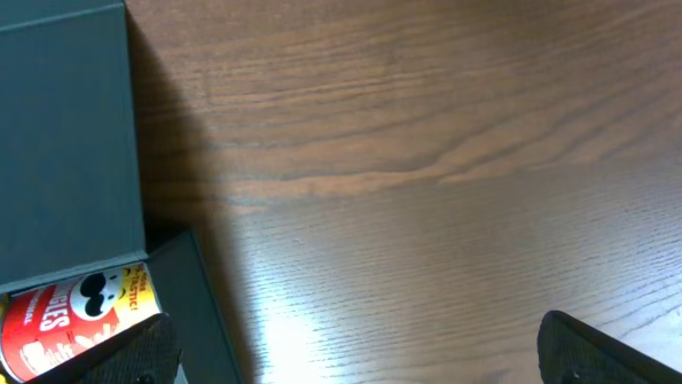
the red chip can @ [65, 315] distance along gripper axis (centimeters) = 10.6
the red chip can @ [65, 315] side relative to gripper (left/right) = left
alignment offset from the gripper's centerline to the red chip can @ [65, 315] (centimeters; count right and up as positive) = -17.8, -8.6
